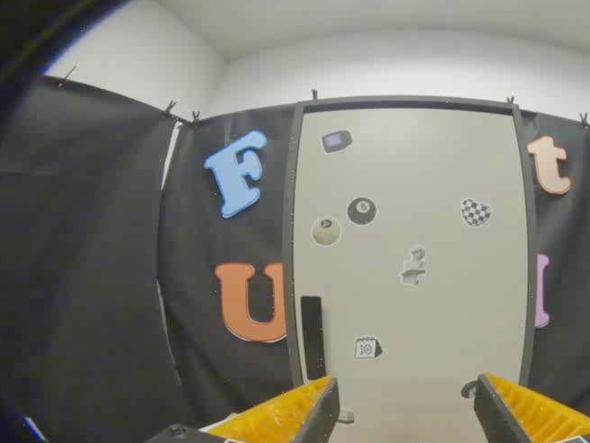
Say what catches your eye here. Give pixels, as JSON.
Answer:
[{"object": "black cloth wall", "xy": [74, 271]}]

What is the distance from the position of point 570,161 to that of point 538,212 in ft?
1.07

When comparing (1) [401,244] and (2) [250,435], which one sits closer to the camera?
(2) [250,435]

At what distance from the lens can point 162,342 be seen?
1006mm

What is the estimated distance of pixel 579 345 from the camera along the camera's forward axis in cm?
57.4

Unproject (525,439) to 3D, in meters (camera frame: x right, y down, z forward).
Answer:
(0.066, 0.081, 0.043)

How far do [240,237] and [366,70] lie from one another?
1077 millimetres

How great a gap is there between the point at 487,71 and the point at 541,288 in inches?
48.80

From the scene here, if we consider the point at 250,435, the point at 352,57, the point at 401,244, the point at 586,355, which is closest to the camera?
the point at 250,435

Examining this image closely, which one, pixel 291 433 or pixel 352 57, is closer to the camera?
pixel 291 433

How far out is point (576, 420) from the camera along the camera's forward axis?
0.121ft

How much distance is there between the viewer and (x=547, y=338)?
67.6 centimetres

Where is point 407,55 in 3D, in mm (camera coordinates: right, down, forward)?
(465, -1044, 1211)

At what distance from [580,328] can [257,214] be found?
1.35 meters

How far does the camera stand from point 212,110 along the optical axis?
1.47m

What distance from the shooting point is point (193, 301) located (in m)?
1.06

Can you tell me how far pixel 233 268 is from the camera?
1.06 meters

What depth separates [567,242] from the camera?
706 millimetres
